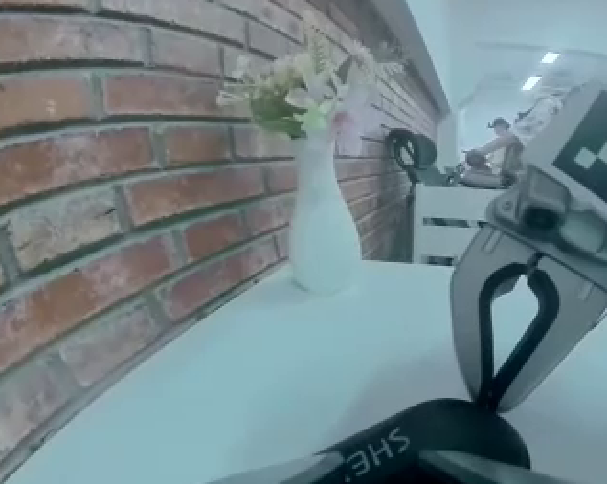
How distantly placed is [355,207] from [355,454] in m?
0.798

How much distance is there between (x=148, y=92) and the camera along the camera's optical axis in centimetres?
32.0

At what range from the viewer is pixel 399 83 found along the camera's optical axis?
1265 mm

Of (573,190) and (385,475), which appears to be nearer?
(385,475)

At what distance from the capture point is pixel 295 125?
0.306 metres

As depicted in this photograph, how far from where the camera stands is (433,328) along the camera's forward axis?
27.7 centimetres

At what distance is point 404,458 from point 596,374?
238 millimetres

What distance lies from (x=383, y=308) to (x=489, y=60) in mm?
3648

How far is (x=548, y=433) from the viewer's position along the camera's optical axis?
0.123 meters

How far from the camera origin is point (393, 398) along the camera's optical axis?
19.3 cm

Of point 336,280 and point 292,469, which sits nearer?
point 292,469

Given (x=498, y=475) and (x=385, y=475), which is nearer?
(x=498, y=475)

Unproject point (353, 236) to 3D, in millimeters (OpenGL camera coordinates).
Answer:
(68, 9, -403)

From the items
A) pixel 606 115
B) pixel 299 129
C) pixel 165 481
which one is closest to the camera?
pixel 606 115

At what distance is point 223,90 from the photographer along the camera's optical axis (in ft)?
1.059

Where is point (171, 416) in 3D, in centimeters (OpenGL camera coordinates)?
(-12.0, -13.9, -21.4)

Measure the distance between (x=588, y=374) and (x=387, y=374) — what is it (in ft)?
0.636

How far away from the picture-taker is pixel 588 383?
0.150 m

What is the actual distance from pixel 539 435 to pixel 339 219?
0.329 m

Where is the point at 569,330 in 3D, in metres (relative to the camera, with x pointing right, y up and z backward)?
(0.148, -0.042, -0.113)

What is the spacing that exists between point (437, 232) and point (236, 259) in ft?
2.249

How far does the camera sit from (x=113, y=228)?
29.2cm

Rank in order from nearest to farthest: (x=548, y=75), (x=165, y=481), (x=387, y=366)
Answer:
(x=165, y=481), (x=387, y=366), (x=548, y=75)
